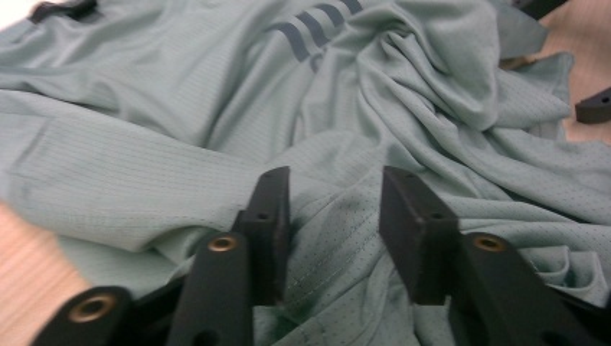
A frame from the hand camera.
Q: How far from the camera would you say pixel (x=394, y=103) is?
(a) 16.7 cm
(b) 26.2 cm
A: a
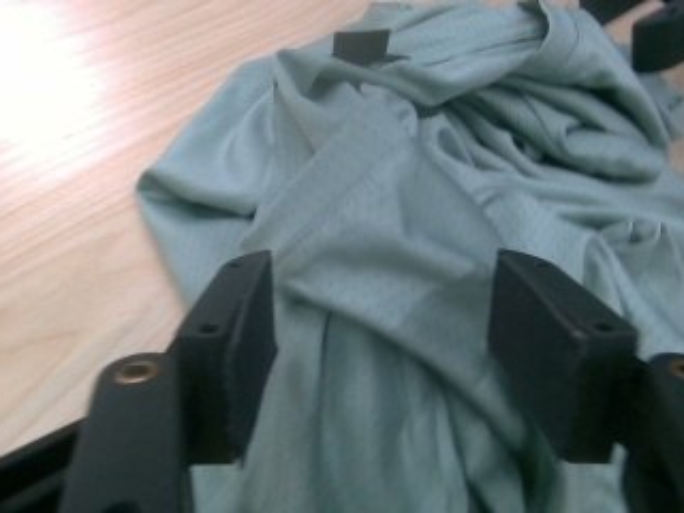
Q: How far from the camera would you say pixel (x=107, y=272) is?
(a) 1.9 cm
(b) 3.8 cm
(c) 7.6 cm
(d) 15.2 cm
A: d
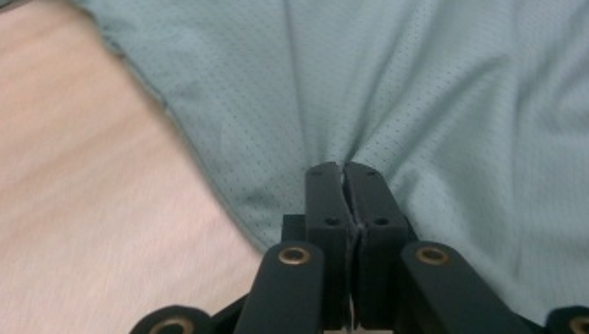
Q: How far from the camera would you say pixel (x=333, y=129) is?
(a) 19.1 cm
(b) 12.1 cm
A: b
